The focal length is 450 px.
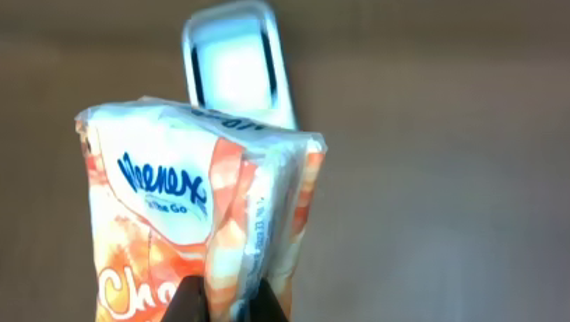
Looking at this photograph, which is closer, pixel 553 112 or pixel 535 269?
pixel 535 269

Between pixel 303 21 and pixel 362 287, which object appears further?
pixel 303 21

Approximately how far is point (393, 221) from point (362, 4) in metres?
0.195

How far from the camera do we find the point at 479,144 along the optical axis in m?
0.406

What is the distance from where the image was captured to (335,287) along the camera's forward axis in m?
0.387

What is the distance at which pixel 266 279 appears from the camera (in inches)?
3.57

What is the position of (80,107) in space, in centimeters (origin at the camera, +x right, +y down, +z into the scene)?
(-24.6, -6.4, 51.9)

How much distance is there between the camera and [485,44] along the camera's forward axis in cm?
43.7

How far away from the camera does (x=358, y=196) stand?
1.349ft

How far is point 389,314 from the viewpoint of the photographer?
0.372 metres

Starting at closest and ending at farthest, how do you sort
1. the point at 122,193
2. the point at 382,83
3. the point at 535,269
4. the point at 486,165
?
the point at 122,193, the point at 535,269, the point at 486,165, the point at 382,83

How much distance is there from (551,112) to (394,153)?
130 millimetres

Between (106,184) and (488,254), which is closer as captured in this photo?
(106,184)

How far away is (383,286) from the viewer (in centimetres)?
38.0

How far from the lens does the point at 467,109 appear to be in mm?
419

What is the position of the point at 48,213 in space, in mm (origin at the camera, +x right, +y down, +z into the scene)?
(-259, 58, 473)

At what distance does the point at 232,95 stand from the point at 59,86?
0.923 feet

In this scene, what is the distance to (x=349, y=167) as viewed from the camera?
0.422 meters

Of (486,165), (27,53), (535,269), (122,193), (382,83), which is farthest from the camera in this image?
(27,53)

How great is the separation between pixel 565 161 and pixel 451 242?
111 mm

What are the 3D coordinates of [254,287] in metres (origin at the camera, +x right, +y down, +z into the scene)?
(-0.006, 0.022, 0.082)

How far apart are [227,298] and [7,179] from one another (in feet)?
1.739

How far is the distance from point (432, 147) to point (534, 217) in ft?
0.303
